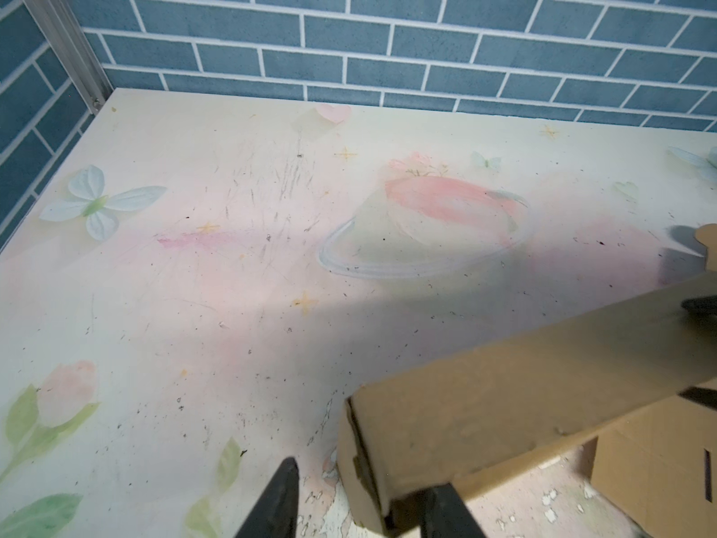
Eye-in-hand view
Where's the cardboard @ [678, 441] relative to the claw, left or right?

right

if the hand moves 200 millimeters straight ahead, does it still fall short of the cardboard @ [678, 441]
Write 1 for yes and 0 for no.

0

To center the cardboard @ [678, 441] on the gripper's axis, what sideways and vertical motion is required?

right 269 millimeters, down 124 millimeters

